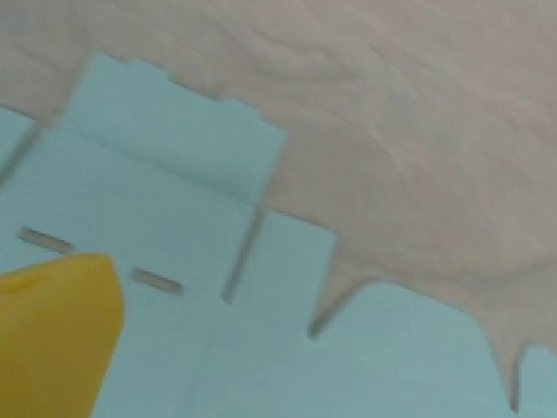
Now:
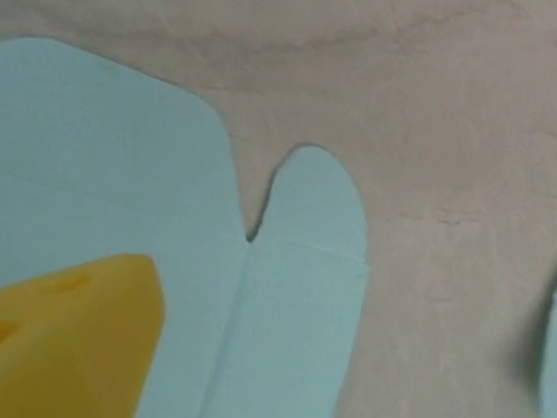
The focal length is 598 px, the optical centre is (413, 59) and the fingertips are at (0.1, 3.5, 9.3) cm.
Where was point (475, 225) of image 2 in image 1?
out of view
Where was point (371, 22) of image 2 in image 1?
[549, 253]
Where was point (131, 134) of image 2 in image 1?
[434, 339]
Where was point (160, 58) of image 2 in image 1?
[439, 288]
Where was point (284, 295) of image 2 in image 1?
out of view
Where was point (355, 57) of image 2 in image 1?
[545, 278]
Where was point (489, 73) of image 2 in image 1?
out of view
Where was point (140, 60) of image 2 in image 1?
[429, 290]
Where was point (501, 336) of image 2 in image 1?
out of view
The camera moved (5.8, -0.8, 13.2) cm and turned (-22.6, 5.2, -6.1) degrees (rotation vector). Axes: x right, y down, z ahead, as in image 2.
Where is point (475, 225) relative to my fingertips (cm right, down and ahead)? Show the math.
In image 1: out of view, so can't triangulate
Estimated depth ≈ 22.8 cm
Right of the camera = (x - centre x) * depth / focal length = (475 - 413) * 22.8 / 598 = 2.4 cm
Down from the camera = (y - centre y) * depth / focal length = (225 - 59) * 22.8 / 598 = 6.3 cm
From the fingertips = (right, down, depth) - fingertips = (2.4, 6.3, 22.8) - (0.1, 3.5, 9.3) = (2.3, 2.8, 13.5) cm
If I closed now, would that point be between the fingertips? no
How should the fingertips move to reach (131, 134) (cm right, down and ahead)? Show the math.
In image 1: (434, 339)
Lens distortion: small
Corrected for the turn = (434, 339) rotated by (22.6, -5.2, 6.1) degrees = (364, 83)
Shift in x = 364 - 131 = 233 px
Pixels from centre = 364 - 413 = -49 px
Depth = (focal length * move right - pixels from centre * move ahead) / shift = (598 * 5.8 - (-49) * 13.2) / 233 = (3468.4 - (-646.8)) / 233 = 4115.2 / 233 = 17.7 cm
Right of the camera = (x - centre x) * depth / focal length = (131 - 413) * 17.7 / 598 = -8.3 cm
Down from the camera = (y - centre y) * depth / focal length = (134 - 59) * 17.7 / 598 = 2.2 cm
From the fingertips = (right, down, depth) - fingertips = (-8.3, 2.2, 17.7) - (0.1, 3.5, 9.3) = (-8.4, -1.3, 8.4) cm
If I closed now, would that point be between the fingertips? no
